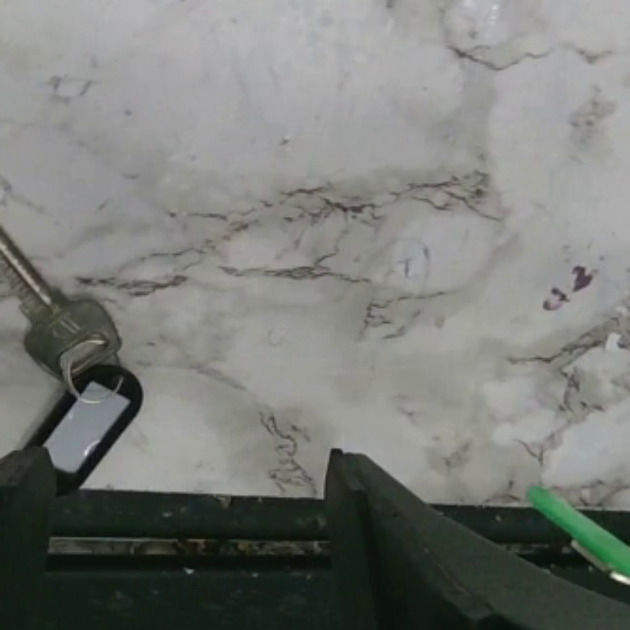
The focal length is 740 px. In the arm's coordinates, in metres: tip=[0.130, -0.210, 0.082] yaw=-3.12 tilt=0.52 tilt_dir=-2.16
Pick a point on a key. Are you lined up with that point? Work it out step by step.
Key: at (70, 335)
Spot straight below the gripper: (120, 338)
Gap right in the picture ≈ -0.014 m
Gap up in the picture ≈ 0.002 m
Picture right, in the arm's axes = (cos(yaw), sin(yaw)) = (cos(-3.12), sin(-3.12)) = (-1.000, -0.022)
Picture up, in the arm's axes = (-sin(yaw), cos(yaw)) = (0.022, -1.000)
Move = gap right · picture right + gap up · picture up = -0.014 · (-1.000, -0.022) + 0.002 · (0.022, -1.000) = (0.014, -0.002) m
Goal = tip + move = (0.130, -0.210) + (0.014, -0.002) = (0.144, -0.212) m
Length of the move = √(0.014² + (-0.002)²) = 0.014 m
Lined up (within 0.02 m)? 0.014 < 0.02, so yes
